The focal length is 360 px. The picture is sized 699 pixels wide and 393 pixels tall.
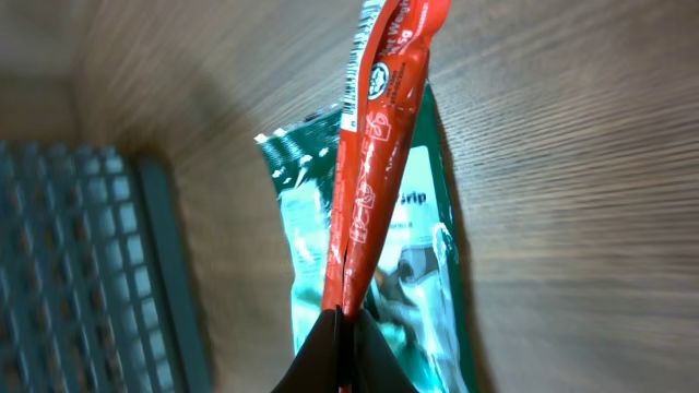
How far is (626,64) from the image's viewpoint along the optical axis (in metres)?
0.13

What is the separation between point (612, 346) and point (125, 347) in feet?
1.35

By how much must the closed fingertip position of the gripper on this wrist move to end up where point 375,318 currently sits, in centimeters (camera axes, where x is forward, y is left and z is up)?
(12.1, -1.8, -4.0)

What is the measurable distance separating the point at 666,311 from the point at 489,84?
116 mm

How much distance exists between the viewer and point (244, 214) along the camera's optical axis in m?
0.32

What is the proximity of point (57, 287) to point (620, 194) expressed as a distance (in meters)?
0.43

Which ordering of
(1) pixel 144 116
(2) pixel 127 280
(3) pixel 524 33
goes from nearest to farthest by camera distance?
(3) pixel 524 33 < (2) pixel 127 280 < (1) pixel 144 116

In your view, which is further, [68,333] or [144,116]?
[144,116]

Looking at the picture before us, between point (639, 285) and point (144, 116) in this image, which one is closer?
point (639, 285)

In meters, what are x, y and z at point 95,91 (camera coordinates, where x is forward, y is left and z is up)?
(0.544, 0.389, 0.163)

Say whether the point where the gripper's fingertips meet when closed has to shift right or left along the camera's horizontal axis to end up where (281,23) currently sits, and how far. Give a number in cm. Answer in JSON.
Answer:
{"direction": "left", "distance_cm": 4.6}

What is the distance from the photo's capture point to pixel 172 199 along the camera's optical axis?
41.6 centimetres

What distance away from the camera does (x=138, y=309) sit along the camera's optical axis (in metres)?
0.37

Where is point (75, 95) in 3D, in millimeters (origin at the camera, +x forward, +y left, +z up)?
(621, 478, 178)

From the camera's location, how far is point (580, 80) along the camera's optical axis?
5.60 inches

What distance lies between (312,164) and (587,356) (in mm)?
179

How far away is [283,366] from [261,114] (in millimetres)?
224

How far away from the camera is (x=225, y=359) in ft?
1.30

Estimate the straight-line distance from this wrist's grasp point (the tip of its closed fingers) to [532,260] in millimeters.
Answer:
113

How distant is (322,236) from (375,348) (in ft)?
0.55

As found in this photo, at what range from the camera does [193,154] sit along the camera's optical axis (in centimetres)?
36.6

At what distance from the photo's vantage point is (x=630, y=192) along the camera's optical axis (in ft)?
0.45

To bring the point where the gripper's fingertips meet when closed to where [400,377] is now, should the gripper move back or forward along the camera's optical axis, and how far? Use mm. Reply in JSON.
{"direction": "back", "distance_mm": 35}

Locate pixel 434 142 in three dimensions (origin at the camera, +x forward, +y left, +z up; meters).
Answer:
(0.183, -0.046, 0.028)

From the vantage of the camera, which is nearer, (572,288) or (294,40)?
(572,288)

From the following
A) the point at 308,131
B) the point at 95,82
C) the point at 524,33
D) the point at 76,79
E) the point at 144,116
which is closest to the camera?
the point at 524,33

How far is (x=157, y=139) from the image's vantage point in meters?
0.42
